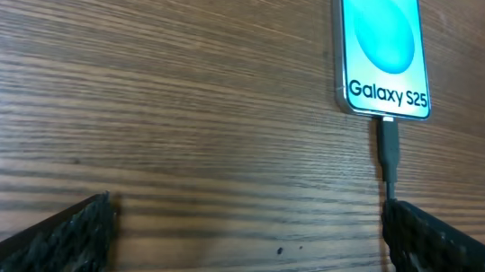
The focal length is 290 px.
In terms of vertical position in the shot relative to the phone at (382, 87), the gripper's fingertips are further down.
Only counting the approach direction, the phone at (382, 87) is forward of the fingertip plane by 8.3 cm.
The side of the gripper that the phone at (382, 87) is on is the right.
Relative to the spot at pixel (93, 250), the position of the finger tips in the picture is higher.
